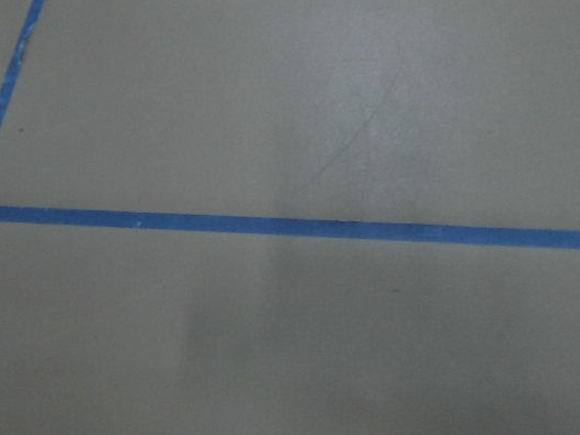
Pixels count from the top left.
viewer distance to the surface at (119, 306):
284 mm
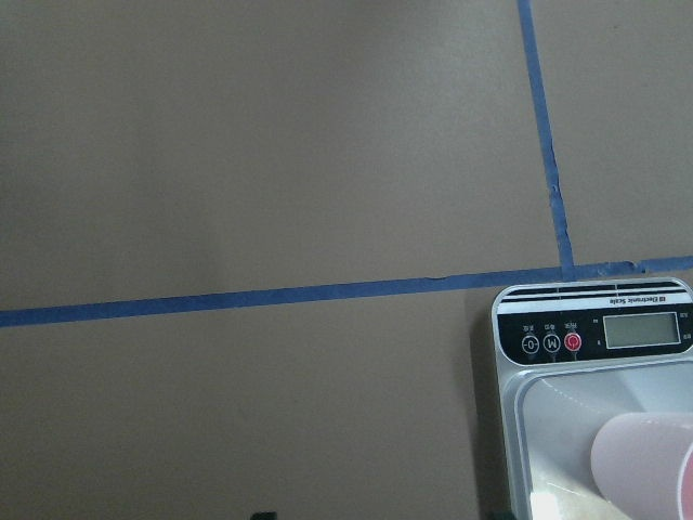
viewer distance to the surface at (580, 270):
358 mm
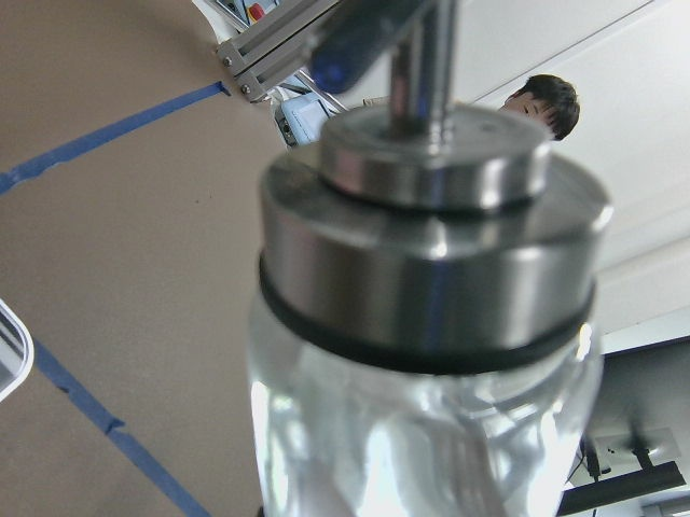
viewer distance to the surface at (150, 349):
296 mm
